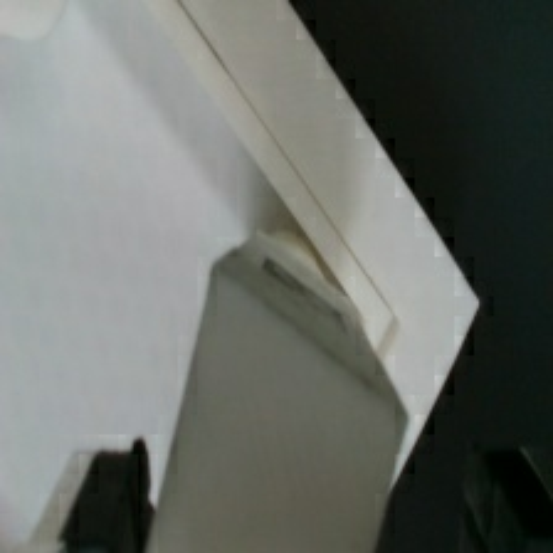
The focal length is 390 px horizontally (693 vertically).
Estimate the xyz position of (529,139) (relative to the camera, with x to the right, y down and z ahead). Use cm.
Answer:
(9.9, -3.0, 15.6)

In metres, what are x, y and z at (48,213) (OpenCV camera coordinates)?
(-0.086, -0.012, 0.144)

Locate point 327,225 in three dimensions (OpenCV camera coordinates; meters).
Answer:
(0.015, -0.008, 0.125)

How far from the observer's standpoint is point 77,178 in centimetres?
14.4

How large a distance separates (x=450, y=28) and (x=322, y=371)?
11.5cm

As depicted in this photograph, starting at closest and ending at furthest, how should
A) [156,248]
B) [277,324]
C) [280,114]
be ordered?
[277,324], [280,114], [156,248]

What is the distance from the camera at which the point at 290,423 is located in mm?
71

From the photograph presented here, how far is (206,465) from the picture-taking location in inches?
2.81

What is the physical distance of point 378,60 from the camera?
14.8 cm

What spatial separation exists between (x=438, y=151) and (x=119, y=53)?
121 mm

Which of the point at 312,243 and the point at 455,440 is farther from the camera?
the point at 455,440

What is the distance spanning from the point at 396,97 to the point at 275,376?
103 mm

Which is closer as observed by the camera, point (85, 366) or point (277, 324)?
point (277, 324)

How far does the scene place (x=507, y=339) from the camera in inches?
6.47

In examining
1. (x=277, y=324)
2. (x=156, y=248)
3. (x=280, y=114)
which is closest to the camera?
(x=277, y=324)

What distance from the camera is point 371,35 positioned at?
14.7cm

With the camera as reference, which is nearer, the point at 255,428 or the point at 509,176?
the point at 255,428

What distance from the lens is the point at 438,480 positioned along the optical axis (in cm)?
16.9

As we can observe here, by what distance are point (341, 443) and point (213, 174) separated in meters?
0.091

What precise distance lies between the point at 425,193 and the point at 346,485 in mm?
102

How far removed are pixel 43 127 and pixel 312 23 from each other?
0.100 m

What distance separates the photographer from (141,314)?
0.151m

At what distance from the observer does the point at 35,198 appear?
0.470 feet
